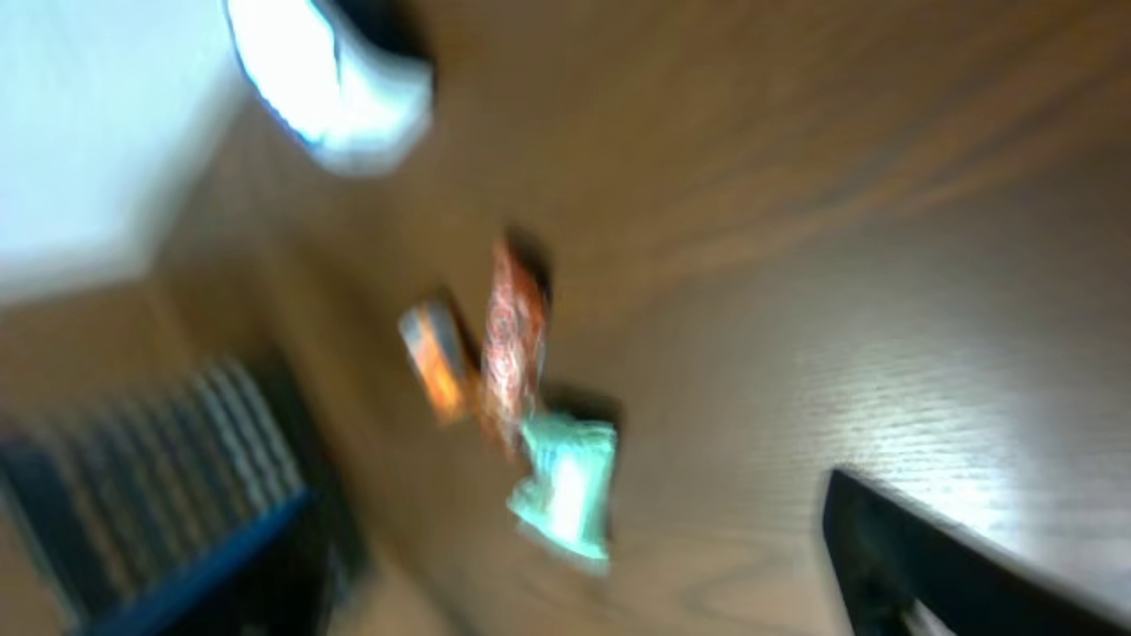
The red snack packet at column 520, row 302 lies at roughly 15.7 inches from the camera.
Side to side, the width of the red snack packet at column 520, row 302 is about 1.7 inches.
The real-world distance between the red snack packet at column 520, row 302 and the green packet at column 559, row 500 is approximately 5.7 inches.
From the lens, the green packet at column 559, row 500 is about 16.2 inches away.
